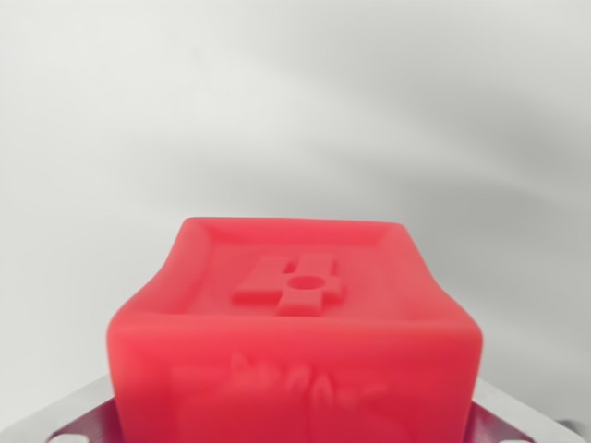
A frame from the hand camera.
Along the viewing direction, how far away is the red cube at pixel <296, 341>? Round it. Approximately 7 cm
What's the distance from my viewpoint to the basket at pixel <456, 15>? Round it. I'd need a view that shows the basket, and this one doesn't.
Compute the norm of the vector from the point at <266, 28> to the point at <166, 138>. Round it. Approximately 8 cm
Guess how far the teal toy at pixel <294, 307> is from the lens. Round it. I don't see any teal toy in this image.
